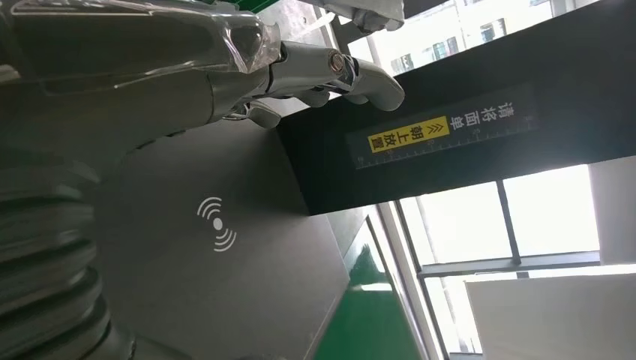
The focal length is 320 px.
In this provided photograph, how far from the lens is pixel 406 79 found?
375 millimetres
